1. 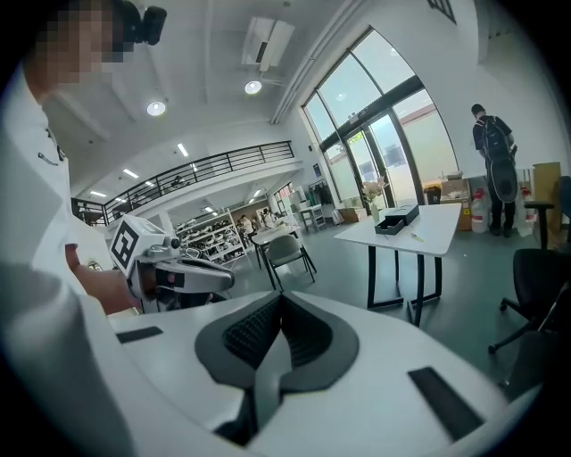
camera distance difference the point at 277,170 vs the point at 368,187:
392 centimetres
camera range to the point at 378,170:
297 centimetres
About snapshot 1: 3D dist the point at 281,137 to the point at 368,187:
555 centimetres
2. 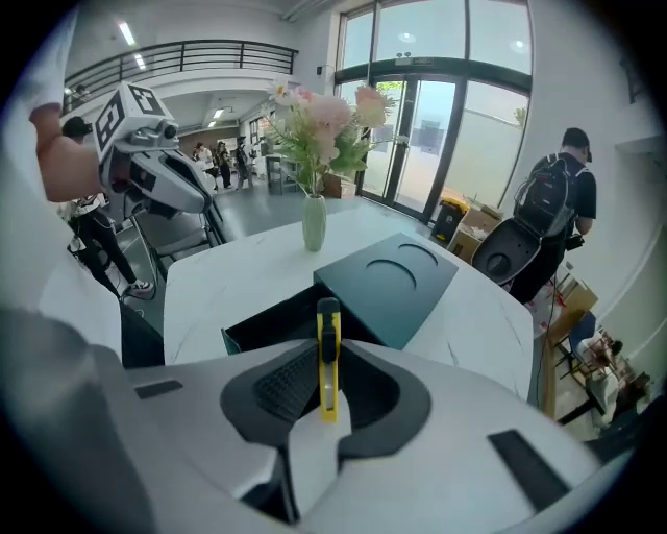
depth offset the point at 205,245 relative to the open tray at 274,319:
144 centimetres
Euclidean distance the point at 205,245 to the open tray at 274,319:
208 centimetres
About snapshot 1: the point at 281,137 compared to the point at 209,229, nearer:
The point at 209,229
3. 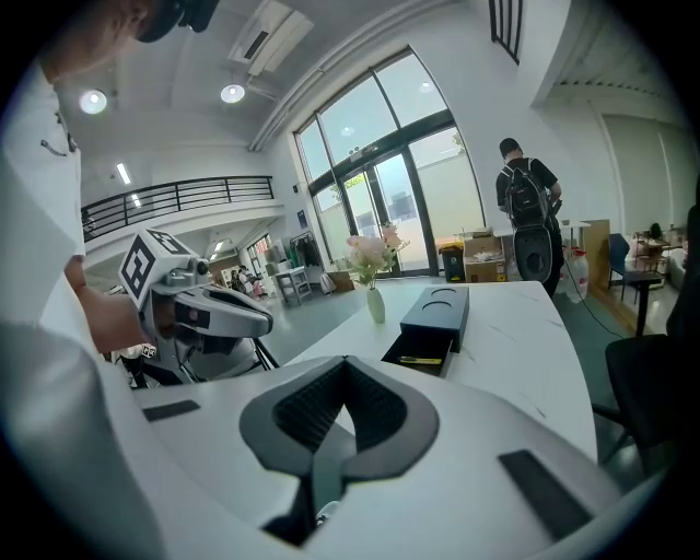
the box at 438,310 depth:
41 centimetres
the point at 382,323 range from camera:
57 centimetres
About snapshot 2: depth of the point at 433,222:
242 centimetres
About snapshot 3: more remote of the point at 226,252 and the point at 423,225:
The point at 226,252
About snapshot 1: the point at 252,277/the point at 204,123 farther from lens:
The point at 204,123
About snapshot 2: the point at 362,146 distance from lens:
21 centimetres
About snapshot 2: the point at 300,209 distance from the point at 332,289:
261 centimetres
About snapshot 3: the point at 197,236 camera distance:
360 centimetres
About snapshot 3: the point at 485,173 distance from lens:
177 centimetres
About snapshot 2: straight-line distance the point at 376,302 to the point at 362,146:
23 centimetres
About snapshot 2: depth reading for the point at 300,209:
258 centimetres
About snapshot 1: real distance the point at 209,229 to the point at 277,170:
316 centimetres
